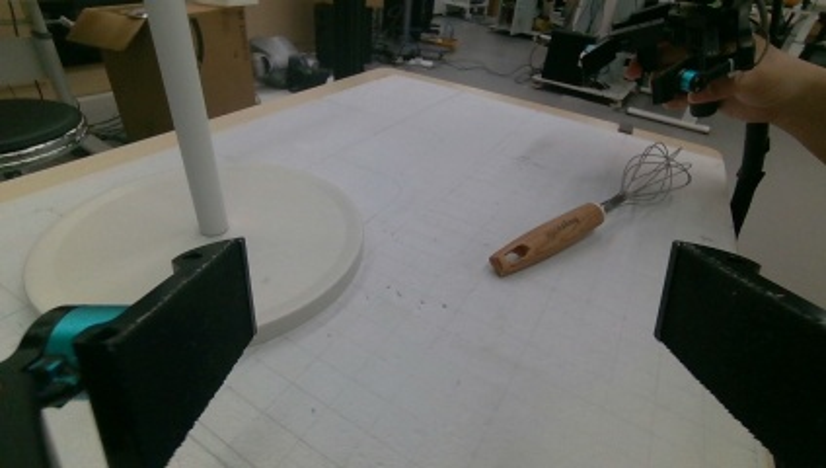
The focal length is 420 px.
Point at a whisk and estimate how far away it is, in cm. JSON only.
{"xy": [655, 174], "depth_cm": 50.3}
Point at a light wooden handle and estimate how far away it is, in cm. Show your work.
Location: (563, 231)
Endpoints: (540, 225), (554, 253)
Apparent size = √((554 − 540)² + (253 − 225)²) = 31 px
Physical size ≈ 2.4 cm
Distance from the camera = focal length × physical size / apparent size = 420 × 2.4 / 31 = 32.5 cm
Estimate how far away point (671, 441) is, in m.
0.204
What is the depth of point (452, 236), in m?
0.343
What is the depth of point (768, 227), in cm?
184.4
